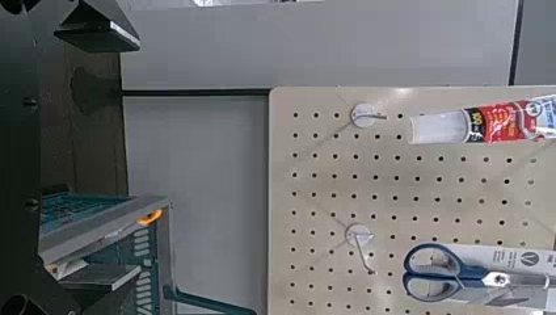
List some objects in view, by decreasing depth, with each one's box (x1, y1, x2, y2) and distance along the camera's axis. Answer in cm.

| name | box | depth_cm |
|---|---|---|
| white pegboard hook | [345, 223, 376, 274] | 41.4 |
| beige pegboard | [269, 87, 556, 315] | 41.3 |
| white pegboard hook | [350, 104, 387, 129] | 38.9 |
| blue handled scissors | [403, 244, 556, 303] | 33.0 |
| red white glue tube | [409, 94, 556, 144] | 27.6 |

